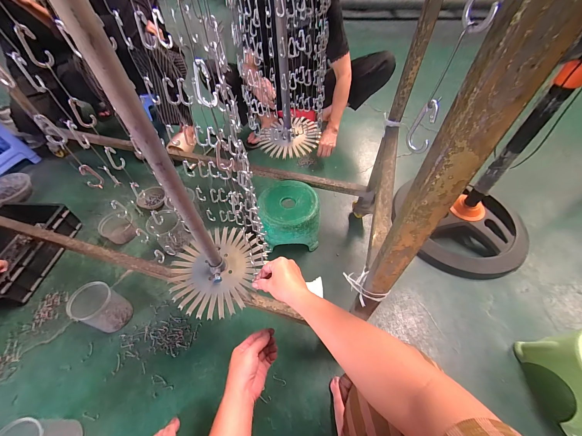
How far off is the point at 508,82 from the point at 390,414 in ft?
1.108

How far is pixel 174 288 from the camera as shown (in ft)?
1.741

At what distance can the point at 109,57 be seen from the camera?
0.716 feet

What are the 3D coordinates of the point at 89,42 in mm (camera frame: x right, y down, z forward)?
(-163, -143, 204)

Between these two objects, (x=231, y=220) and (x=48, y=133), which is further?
(x=48, y=133)

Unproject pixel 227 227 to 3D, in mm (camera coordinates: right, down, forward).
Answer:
(-151, 23, 601)

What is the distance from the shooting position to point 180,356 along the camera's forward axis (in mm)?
712

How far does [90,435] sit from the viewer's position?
0.607 m

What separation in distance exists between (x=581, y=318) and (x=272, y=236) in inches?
38.38

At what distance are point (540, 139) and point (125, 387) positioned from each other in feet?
4.123

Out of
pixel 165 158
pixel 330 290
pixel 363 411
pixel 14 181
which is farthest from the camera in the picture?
pixel 14 181

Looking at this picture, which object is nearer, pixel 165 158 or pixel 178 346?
pixel 165 158

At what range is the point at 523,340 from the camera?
2.342 ft

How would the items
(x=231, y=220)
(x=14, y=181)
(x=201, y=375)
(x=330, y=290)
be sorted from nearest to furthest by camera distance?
(x=231, y=220)
(x=201, y=375)
(x=330, y=290)
(x=14, y=181)

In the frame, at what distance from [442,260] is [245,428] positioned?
30.72 inches

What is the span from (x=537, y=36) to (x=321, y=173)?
103.3 cm

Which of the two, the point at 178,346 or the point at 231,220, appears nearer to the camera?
the point at 231,220

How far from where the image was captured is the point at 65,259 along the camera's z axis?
2.957ft

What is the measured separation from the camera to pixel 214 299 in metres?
0.514

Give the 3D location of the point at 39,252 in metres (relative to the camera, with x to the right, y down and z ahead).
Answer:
(-0.843, 0.115, 0.846)

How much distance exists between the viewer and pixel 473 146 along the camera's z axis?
16.6 centimetres

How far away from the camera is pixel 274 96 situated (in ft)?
2.753

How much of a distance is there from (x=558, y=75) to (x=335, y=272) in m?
0.716
